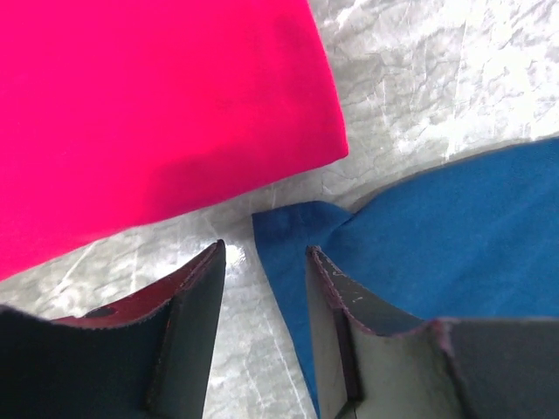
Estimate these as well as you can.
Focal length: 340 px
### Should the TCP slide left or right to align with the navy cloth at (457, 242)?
Right.

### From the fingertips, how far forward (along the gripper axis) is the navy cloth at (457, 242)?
~27 mm.

